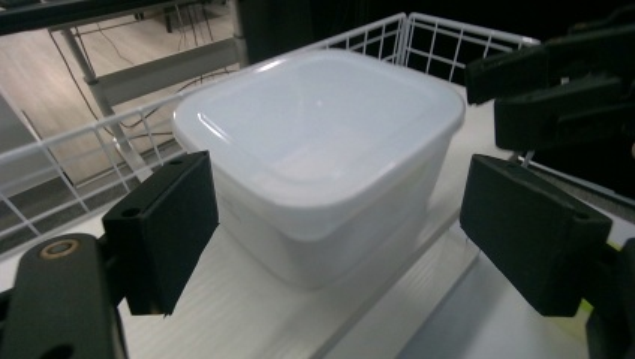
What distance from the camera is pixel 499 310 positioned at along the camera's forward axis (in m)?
0.353

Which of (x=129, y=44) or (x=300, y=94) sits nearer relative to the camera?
(x=300, y=94)

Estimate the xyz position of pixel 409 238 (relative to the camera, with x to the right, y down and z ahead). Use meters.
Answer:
(0.050, 0.032, 0.178)

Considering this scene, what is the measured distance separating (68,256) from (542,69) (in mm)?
209

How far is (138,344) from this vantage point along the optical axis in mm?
138

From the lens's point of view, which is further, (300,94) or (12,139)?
(12,139)

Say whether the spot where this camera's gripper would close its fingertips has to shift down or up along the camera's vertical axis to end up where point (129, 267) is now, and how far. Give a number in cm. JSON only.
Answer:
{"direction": "down", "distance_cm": 1.7}

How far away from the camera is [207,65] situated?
5.232 feet

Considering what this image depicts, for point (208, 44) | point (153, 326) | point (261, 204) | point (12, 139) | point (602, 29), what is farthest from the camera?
point (208, 44)

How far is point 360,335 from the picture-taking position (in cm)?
31.9

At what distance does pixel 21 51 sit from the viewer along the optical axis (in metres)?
2.528

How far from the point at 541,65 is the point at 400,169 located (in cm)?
10.5

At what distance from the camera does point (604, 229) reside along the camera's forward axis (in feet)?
0.217

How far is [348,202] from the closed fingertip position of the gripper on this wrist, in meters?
0.008

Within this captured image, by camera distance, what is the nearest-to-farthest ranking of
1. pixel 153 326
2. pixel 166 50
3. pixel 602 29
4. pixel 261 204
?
1. pixel 261 204
2. pixel 153 326
3. pixel 602 29
4. pixel 166 50

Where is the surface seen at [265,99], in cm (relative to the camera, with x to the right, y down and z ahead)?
(-2.8, -4.3, 17.5)

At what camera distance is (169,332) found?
14.1 centimetres

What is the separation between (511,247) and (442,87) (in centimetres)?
11.5

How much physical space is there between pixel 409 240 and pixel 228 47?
1.687 metres

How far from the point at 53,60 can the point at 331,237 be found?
3.151m

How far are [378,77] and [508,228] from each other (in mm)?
126

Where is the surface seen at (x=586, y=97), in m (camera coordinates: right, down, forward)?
(0.100, -0.031, 0.120)

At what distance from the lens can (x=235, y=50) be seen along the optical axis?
1624 mm

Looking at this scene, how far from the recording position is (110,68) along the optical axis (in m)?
2.056

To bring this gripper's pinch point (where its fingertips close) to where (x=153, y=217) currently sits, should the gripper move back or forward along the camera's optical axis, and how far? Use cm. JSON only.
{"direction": "back", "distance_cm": 4.1}

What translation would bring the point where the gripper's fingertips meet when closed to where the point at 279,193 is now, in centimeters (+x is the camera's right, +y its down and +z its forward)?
(-2.4, 0.3, 0.5)
